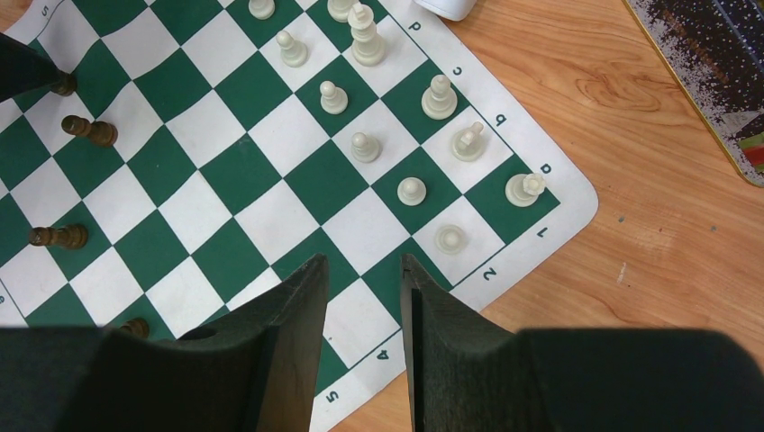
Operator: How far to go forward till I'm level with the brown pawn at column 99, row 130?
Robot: 0.107 m
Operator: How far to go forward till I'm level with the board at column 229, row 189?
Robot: 0.080 m
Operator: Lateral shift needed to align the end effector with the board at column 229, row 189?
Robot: 0.084 m to the left
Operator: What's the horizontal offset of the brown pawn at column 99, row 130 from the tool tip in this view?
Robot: 0.164 m to the left
